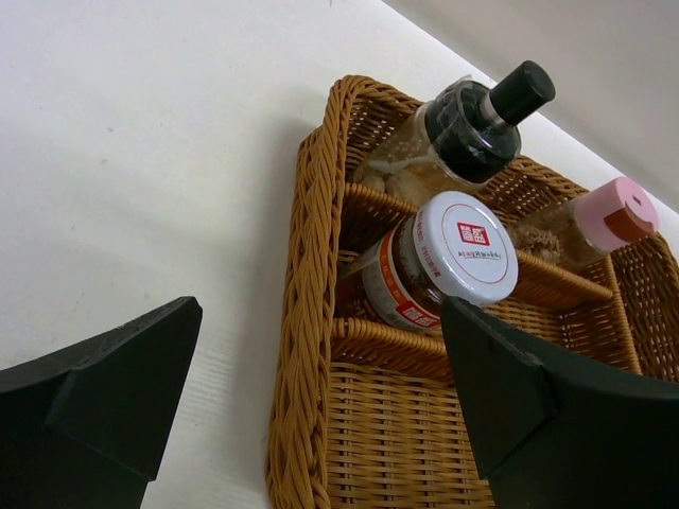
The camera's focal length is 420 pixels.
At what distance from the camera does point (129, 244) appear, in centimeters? The camera is 22.9cm from point (129, 244).
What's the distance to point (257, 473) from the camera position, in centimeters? Maybe 21.2cm.
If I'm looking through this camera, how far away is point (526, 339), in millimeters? Around 98mm.
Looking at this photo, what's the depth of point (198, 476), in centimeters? 20.0cm from the camera.
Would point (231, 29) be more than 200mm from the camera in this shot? Yes.
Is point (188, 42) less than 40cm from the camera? Yes.
